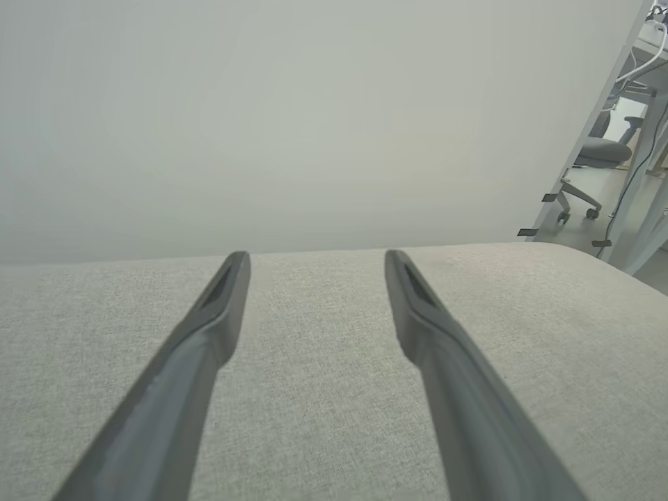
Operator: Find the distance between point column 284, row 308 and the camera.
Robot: 28.5 centimeters
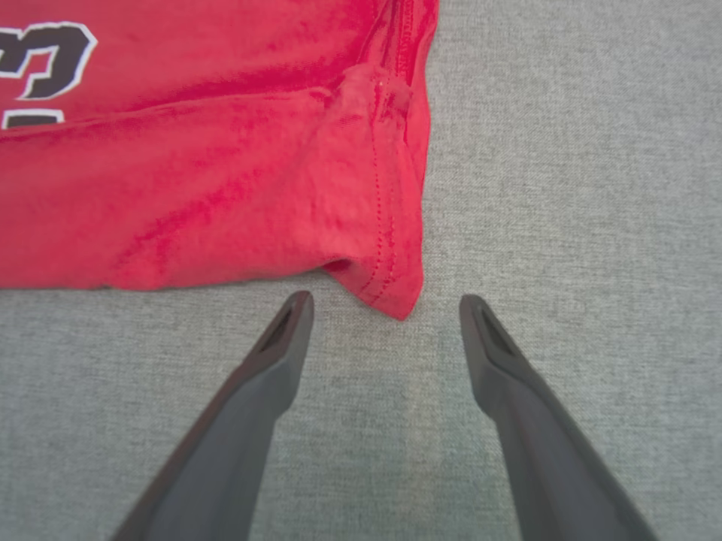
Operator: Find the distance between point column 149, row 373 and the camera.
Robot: 12.7 centimeters
